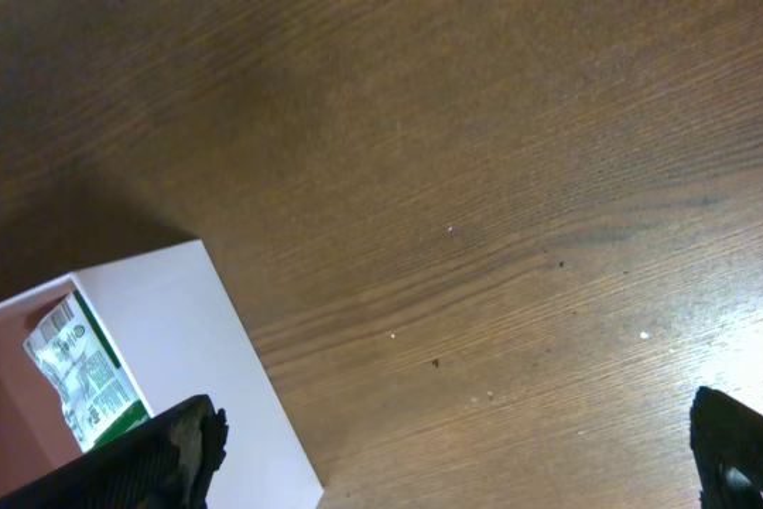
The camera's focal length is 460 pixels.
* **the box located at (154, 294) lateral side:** left
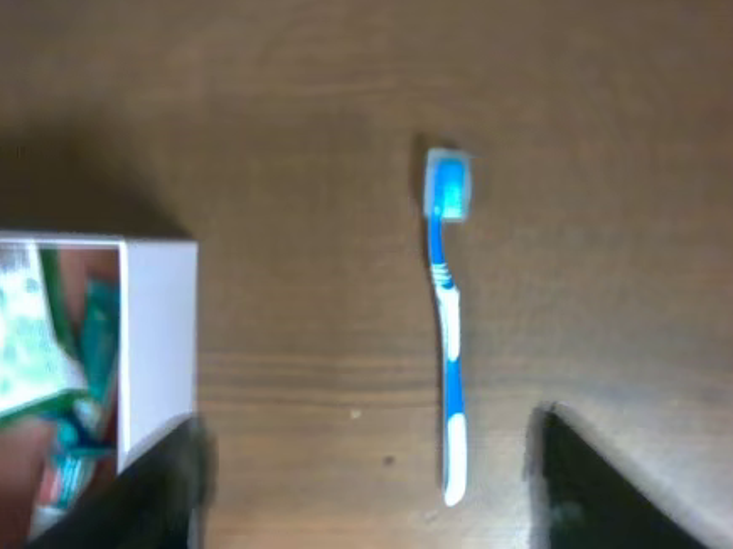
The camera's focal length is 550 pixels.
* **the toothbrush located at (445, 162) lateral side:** right
